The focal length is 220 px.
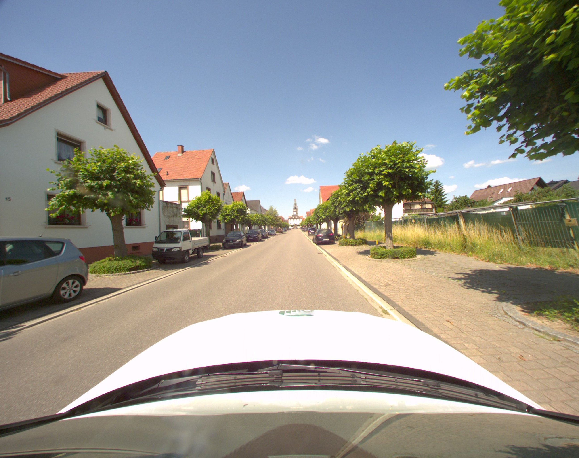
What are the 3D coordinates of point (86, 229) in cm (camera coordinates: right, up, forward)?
(-1050, -10, 1097)

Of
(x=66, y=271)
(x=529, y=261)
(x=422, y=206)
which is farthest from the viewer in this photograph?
(x=422, y=206)

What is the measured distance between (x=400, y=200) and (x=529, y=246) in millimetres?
4539

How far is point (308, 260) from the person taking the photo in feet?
33.6

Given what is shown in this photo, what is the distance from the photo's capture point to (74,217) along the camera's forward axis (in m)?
10.4

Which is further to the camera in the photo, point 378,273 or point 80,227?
point 80,227

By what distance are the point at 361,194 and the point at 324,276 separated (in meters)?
4.53

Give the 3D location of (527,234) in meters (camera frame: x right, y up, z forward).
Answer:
(8.30, -0.25, 7.67)

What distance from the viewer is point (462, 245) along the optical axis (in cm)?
960

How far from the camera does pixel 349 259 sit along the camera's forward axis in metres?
10.1

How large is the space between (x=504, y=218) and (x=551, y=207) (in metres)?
32.7

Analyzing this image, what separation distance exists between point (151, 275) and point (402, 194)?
10.6 meters

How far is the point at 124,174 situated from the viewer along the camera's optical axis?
7.97m

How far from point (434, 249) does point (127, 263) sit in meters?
14.2

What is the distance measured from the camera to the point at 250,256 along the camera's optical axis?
12.9 metres

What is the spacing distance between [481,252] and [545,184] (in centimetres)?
6156

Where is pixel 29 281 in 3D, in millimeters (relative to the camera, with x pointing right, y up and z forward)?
(-5353, -1074, 4395)

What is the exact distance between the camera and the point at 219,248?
1808 cm

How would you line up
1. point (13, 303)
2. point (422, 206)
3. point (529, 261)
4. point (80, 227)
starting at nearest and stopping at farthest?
1. point (13, 303)
2. point (529, 261)
3. point (80, 227)
4. point (422, 206)

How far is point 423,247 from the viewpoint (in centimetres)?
1224

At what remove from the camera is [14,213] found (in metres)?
8.19

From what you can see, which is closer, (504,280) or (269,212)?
(504,280)

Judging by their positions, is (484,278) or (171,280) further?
(171,280)
